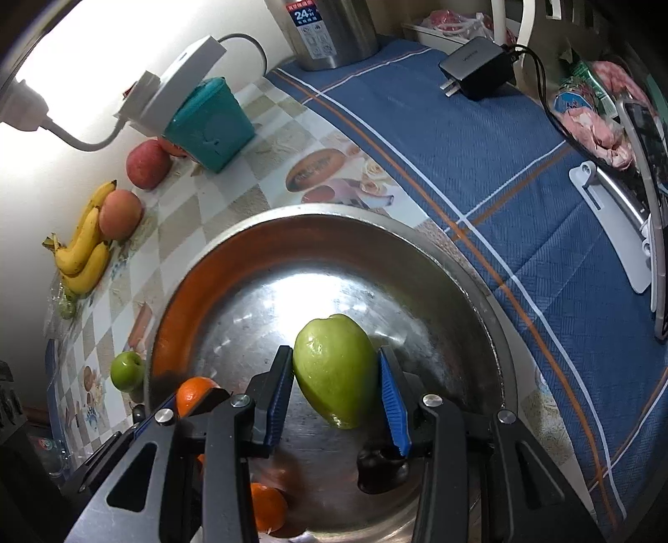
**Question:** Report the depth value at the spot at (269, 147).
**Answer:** Approximately 222 millimetres

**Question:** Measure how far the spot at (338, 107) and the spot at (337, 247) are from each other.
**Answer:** Approximately 173 millimetres

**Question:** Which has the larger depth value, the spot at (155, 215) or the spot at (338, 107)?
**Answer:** The spot at (155, 215)

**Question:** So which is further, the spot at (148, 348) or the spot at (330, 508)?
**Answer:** The spot at (148, 348)

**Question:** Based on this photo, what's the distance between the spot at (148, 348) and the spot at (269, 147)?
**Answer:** Approximately 212 millimetres

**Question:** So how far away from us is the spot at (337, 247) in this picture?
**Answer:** Approximately 146 millimetres

